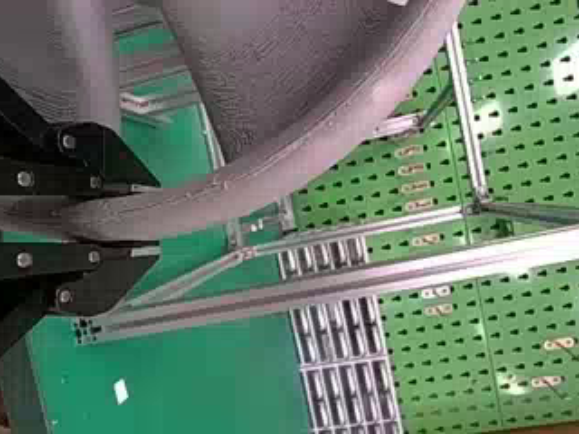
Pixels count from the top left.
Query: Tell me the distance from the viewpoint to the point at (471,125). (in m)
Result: 0.606 m.
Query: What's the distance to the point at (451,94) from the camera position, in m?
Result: 0.674 m.
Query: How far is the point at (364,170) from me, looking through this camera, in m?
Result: 1.083 m.
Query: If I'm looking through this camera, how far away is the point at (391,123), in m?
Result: 1.025 m.
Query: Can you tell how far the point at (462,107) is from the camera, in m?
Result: 0.606 m.
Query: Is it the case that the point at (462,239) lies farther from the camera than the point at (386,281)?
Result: Yep.
